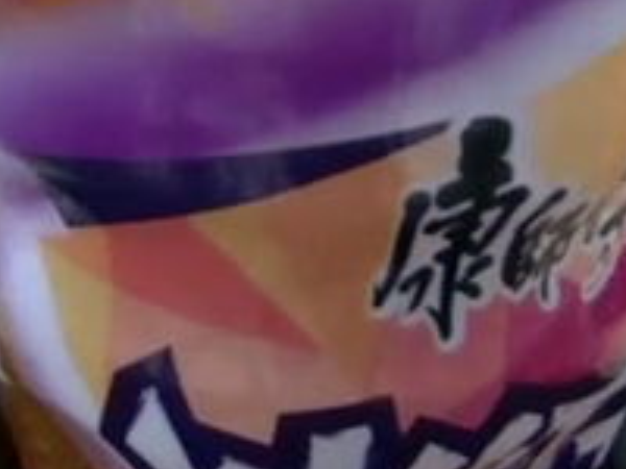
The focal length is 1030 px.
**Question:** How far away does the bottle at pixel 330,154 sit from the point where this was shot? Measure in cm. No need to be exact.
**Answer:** 6

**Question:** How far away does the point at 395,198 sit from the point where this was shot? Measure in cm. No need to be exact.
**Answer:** 6

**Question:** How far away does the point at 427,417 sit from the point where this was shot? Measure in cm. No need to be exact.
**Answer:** 7

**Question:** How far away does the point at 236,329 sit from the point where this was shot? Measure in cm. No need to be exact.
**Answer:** 7

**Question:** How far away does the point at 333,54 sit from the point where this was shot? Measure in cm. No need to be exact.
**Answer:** 6

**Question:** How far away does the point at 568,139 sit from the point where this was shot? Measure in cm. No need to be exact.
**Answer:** 7

